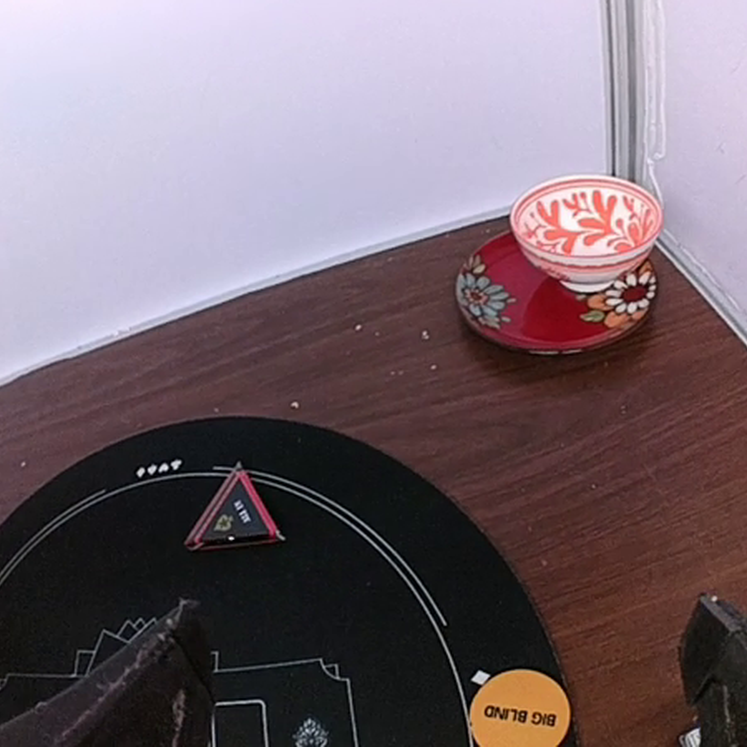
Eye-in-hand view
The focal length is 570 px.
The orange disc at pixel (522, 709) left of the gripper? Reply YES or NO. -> NO.
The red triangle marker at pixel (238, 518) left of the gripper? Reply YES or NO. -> YES.
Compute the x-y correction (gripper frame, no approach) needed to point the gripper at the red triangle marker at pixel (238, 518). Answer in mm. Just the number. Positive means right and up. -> -134, -149
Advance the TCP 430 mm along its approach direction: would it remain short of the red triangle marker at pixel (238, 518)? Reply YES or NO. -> NO.
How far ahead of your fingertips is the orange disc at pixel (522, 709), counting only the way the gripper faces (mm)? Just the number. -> 79
